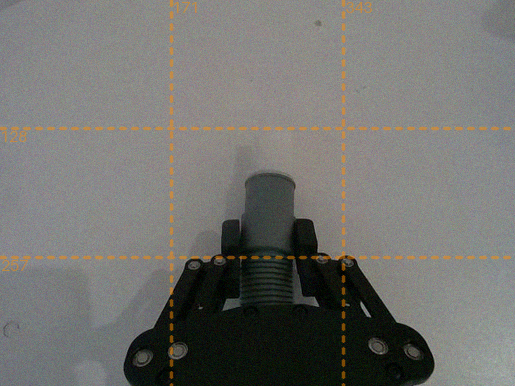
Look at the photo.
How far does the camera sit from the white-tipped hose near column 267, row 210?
16.5cm

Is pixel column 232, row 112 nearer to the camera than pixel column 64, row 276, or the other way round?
pixel column 64, row 276

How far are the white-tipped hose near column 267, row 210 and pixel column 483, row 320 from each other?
11.8cm

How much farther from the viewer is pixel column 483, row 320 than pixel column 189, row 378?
7.2cm

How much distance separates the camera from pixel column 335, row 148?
21.6cm

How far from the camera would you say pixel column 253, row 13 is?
28.0cm

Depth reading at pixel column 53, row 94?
24.7cm

